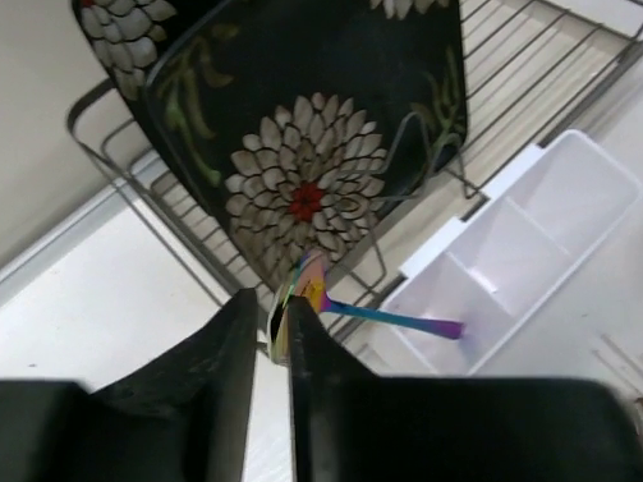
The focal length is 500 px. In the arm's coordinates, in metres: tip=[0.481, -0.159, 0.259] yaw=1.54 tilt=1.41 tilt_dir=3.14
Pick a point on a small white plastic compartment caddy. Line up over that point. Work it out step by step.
Small white plastic compartment caddy: pixel (487, 270)
Where the gripper would land: (345, 441)
Gap right in the picture ≈ 0.088 m
Gap up in the picture ≈ 0.060 m
Picture right, in the arm's axes = (cos(yaw), sin(yaw)) = (cos(1.54), sin(1.54)) = (0.031, 1.000)
Picture up, in the arm's axes = (-sin(yaw), cos(yaw)) = (-1.000, 0.031)
Move = gap right * picture right + gap up * picture up = 0.088 * (0.031, 1.000) + 0.060 * (-1.000, 0.031) = (-0.057, 0.090) m
Goal = tip + move = (0.481, -0.159) + (-0.057, 0.090) = (0.424, -0.069) m
Distance to move = sqrt((-0.057)^2 + 0.090^2) = 0.107 m
Lined up before moving (within 0.02 m)? 0.107 >= 0.02, so no
